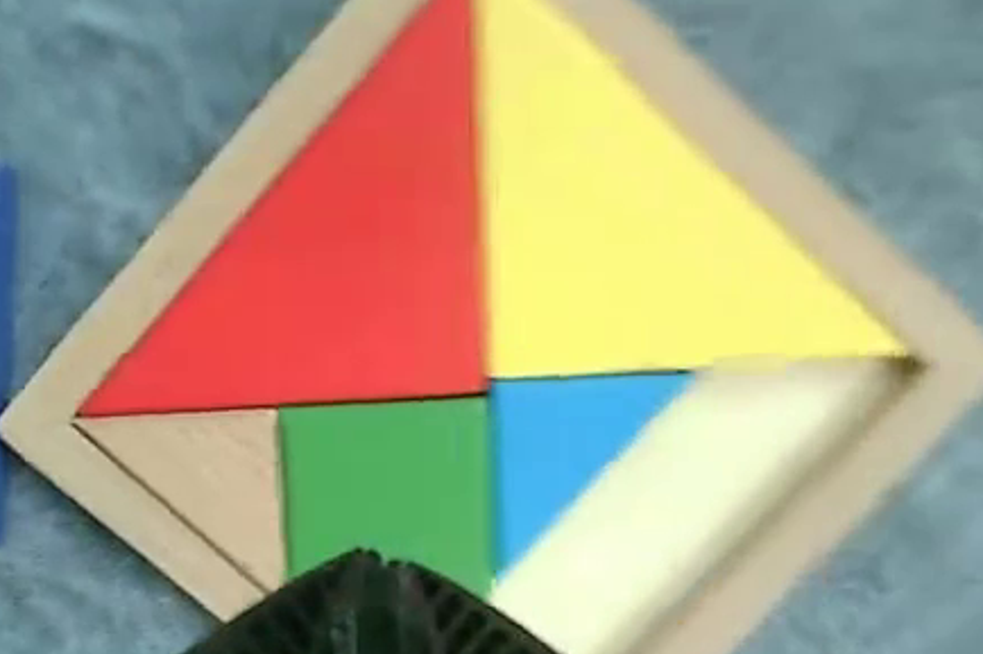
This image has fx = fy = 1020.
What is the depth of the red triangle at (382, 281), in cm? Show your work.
Real span ≈ 4.5 cm
Edges: (273, 188), (483, 367)
Apparent span = sqrt((483 - 273)^2 + (367 - 188)^2) = 276 px
Distance from the camera = focal length * real span / apparent span = 1020 * 4.5 / 276 = 16.6 cm
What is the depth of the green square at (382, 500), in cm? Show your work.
Real span ≈ 3.5 cm
Edges: (283, 504), (489, 496)
Apparent span = sqrt((489 - 283)^2 + (504 - 496)^2) = 206 px
Distance from the camera = focal length * real span / apparent span = 1020 * 3.5 / 206 = 17.3 cm
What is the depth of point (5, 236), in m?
0.170
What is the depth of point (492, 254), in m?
0.166
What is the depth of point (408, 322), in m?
0.168
